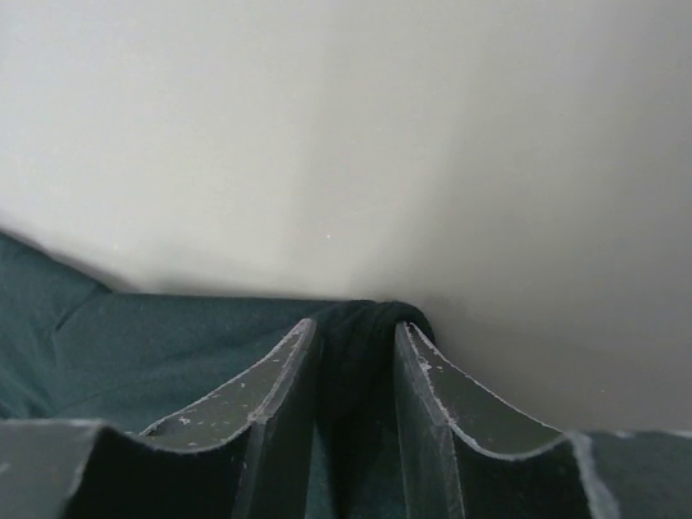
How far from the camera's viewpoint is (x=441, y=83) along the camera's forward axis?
0.477 feet

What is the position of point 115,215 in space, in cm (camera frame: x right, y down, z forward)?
(-12.0, -2.3, 26.8)

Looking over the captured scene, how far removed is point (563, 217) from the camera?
0.121 m

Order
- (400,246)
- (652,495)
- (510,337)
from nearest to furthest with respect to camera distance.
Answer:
(652,495)
(510,337)
(400,246)

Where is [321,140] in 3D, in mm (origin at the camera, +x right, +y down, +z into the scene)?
(-8, -41, 176)

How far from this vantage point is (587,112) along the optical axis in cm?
11.9

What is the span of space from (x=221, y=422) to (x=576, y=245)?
9.0 cm

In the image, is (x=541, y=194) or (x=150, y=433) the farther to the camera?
(x=541, y=194)

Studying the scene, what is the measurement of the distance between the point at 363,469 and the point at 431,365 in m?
0.056

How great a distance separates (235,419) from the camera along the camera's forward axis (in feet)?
0.256

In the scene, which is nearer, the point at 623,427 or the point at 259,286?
the point at 623,427

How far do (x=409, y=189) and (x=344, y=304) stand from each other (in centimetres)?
4.1

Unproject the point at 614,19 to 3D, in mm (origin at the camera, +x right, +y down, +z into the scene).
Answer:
(64, -57, 116)

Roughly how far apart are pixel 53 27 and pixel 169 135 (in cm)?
17.8

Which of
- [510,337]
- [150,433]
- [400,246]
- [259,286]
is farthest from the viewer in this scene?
[259,286]

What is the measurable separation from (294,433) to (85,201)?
0.834 feet

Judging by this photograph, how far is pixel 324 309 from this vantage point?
16.2 centimetres

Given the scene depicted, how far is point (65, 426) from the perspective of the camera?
3.5cm

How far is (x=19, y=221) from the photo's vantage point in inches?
14.16

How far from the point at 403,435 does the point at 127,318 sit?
5.79 inches

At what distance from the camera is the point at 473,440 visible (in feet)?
0.215

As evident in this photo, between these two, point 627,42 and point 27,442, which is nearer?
point 27,442

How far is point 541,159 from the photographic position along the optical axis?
12.5 centimetres
